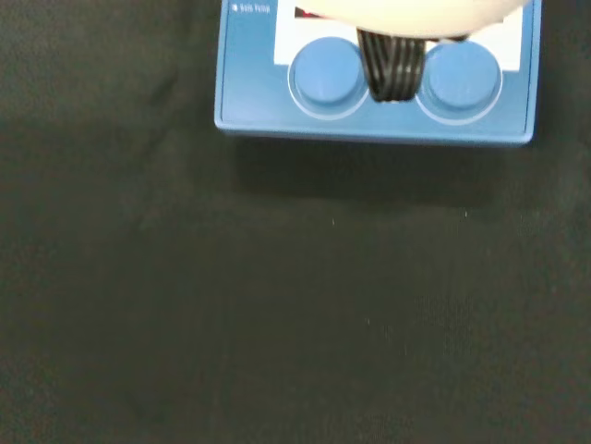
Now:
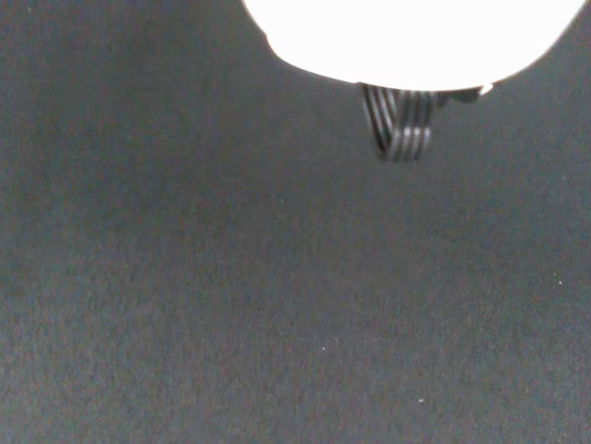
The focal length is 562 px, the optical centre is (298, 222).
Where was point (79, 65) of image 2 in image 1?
[124, 291]
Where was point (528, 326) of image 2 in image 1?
out of view
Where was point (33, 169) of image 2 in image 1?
[79, 381]
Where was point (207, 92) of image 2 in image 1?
[226, 304]
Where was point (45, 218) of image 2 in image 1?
[86, 425]
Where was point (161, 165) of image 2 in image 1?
[187, 368]
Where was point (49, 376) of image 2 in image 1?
out of view
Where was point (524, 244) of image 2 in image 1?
[512, 419]
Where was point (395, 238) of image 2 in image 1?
[397, 421]
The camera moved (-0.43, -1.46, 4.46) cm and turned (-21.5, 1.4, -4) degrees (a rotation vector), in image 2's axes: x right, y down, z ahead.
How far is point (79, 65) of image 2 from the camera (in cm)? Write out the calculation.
In image 1: (124, 291)
Lens distortion: small
With the camera's turn undone = (124, 291) rotated by (21.5, -1.4, 4) degrees = (106, 63)
Shift in x = 106 - 79 = 27 px
Pixels from centre = 106 - 298 = -192 px
Depth = (focal length * move right - pixels from centre * move ahead) / shift = (562 * (-0.43) - (-192) * 4.46) / 27 = (-241.66 - (-856.32)) / 27 = 614.66 / 27 = 22.8 cm
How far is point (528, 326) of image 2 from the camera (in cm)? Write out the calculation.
In image 1: out of view, so can't triangulate
Depth by eye ≈ 23.2 cm
